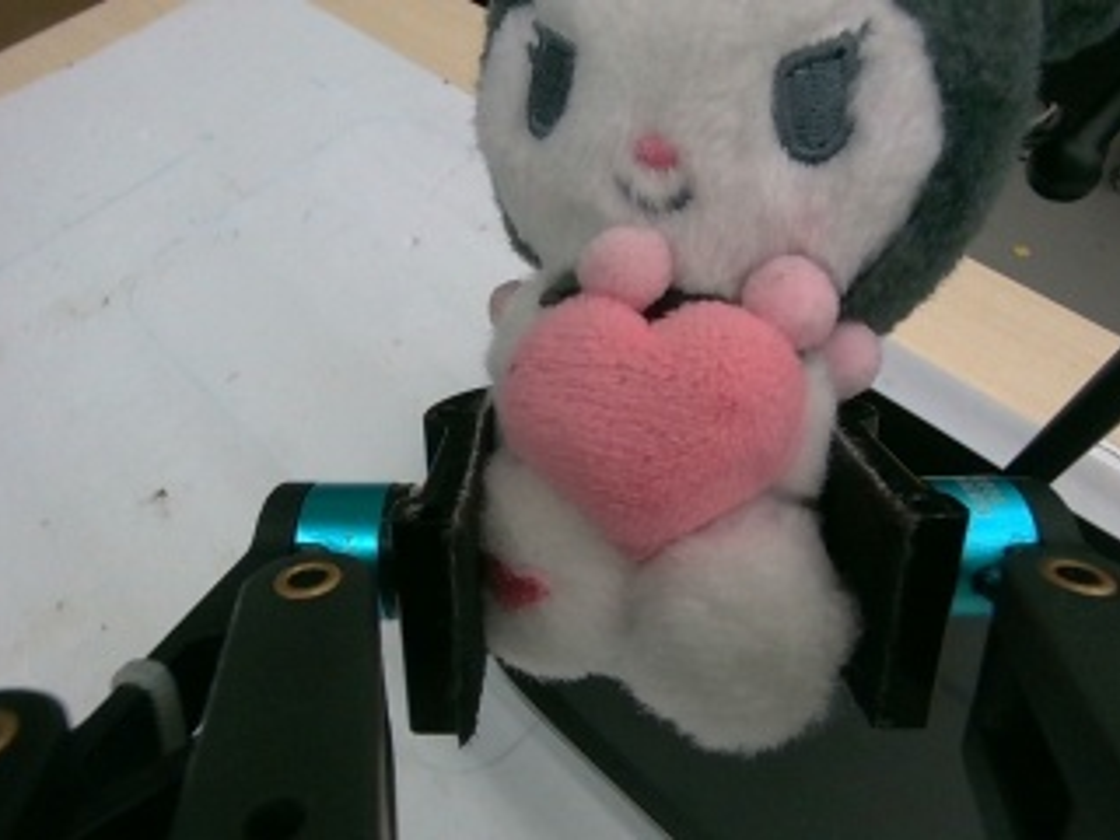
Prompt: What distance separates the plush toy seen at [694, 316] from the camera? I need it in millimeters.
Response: About 74 millimeters.

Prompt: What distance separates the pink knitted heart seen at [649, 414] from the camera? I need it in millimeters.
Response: About 72 millimeters.

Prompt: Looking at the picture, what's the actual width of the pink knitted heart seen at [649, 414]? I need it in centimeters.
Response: About 2.8 centimeters.

